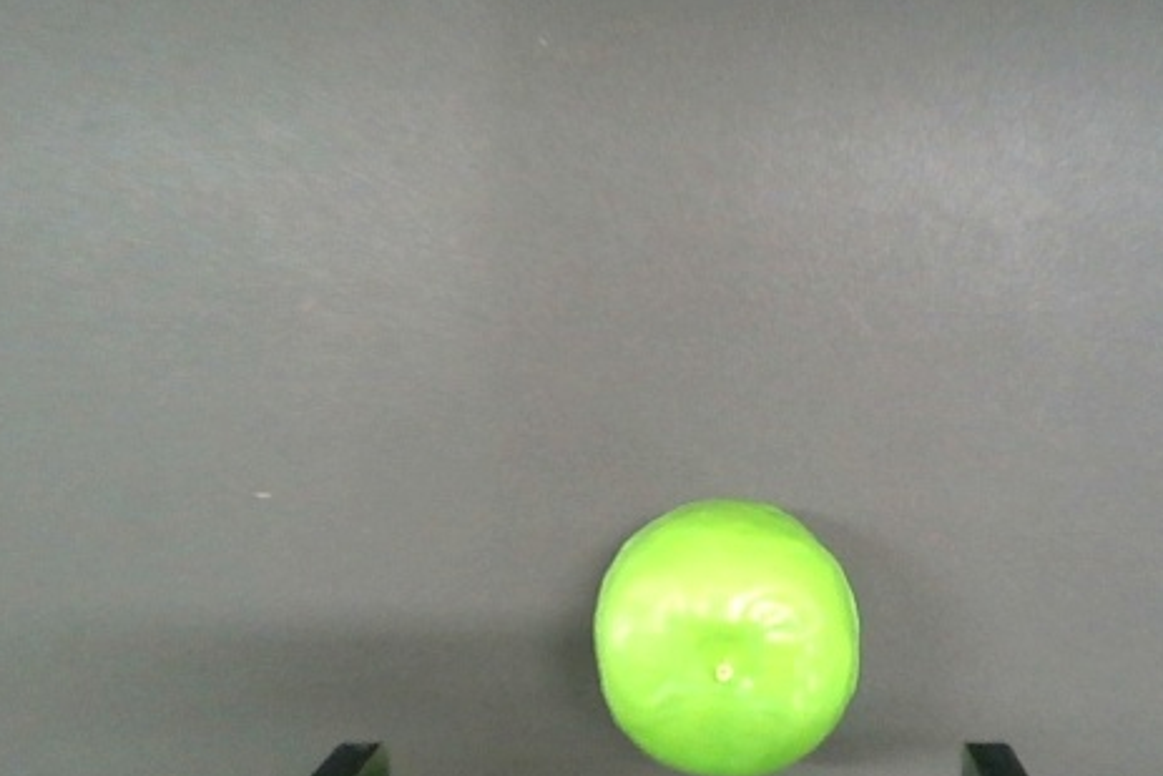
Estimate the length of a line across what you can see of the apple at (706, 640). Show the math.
Real size ≈ 7.3 cm
Opposite edges: (594, 640), (860, 640)
Apparent size = 860 - 594 = 266 px
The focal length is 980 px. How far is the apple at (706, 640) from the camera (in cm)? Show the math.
Distance = focal length × real size / apparent size = 980 × 7.3 / 266 = 26.9 cm
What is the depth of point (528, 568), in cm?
31.5
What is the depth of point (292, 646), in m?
0.319
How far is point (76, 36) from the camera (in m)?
0.314
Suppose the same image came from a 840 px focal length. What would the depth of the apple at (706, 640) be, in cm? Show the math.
Distance = focal length × real size / apparent size = 840 × 7.3 / 266 = 23.1 cm
